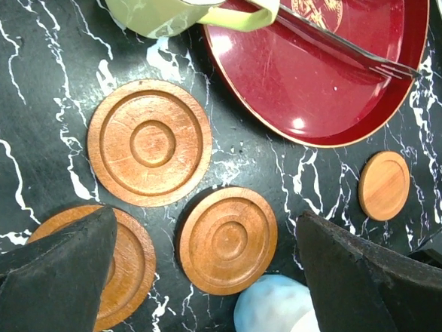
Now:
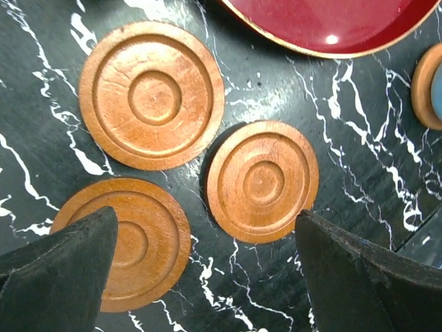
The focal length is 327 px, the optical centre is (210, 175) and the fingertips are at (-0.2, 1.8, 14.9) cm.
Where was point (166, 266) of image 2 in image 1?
[126, 297]
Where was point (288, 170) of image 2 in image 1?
[252, 233]
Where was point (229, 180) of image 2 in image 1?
[201, 232]
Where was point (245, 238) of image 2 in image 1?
[205, 288]
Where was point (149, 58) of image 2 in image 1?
[156, 110]
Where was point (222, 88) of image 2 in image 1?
[210, 148]
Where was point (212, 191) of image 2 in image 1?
[185, 239]
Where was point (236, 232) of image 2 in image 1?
[198, 281]
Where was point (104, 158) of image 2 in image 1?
[94, 185]
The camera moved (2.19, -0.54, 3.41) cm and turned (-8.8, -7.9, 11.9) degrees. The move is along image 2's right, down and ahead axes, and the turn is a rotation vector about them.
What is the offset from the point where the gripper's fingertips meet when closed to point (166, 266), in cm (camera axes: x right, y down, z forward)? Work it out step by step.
In image 1: (126, 297)
Lens distortion: small
Corrected for the turn = (126, 297) rotated by (8.8, 7.9, -11.9) degrees = (195, 250)
Shift in x = 195 − 166 = 29 px
Pixels from centre = 195 − 210 = -15 px
Depth = (focal length × move right − pixels from centre × move ahead) ÷ shift = (327 × 2.19 − (-15) × 3.41) ÷ 29 = (716.13 − (-51.15)) ÷ 29 = 767.28 ÷ 29 = 26.5 cm
Right of the camera = (x − centre x) × depth ÷ focal length = (166 − 210) × 26.5 ÷ 327 = -3.6 cm
Down from the camera = (y − centre y) × depth ÷ focal length = (266 − 175) × 26.5 ÷ 327 = 7.4 cm
From the fingertips = (right, down, depth) − fingertips = (-3.6, 7.4, 26.5) − (-0.2, 1.8, 14.9) = (-3.4, 5.6, 11.6) cm
Is that point where the fingertips would close? no
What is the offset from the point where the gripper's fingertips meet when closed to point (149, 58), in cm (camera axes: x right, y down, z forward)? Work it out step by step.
In image 1: (156, 110)
Lens distortion: small
Corrected for the turn = (156, 110) rotated by (8.8, 7.9, -11.9) degrees = (182, 66)
Shift in x = 182 − 149 = 33 px
Pixels from centre = 182 − 210 = -28 px
Depth = (focal length × move right − pixels from centre × move ahead) ÷ shift = (327 × 2.19 − (-28) × 3.41) ÷ 33 = (716.13 − (-95.48)) ÷ 33 = 811.61 ÷ 33 = 24.6 cm
Right of the camera = (x − centre x) × depth ÷ focal length = (149 − 210) × 24.6 ÷ 327 = -4.6 cm
Down from the camera = (y − centre y) × depth ÷ focal length = (58 − 175) × 24.6 ÷ 327 = -8.8 cm
From the fingertips = (right, down, depth) − fingertips = (-4.6, -8.8, 24.6) − (-0.2, 1.8, 14.9) = (-4.4, -10.6, 9.7) cm
Is that point where the fingertips would close? no
